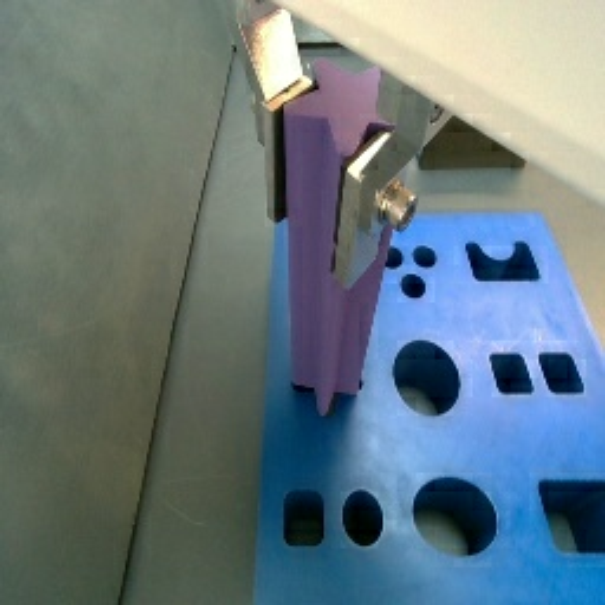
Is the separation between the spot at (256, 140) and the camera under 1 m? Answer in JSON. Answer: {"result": true}
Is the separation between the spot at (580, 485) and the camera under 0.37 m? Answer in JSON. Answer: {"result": true}
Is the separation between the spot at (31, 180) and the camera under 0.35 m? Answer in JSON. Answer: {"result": true}
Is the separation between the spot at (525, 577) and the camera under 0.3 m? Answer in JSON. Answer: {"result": true}
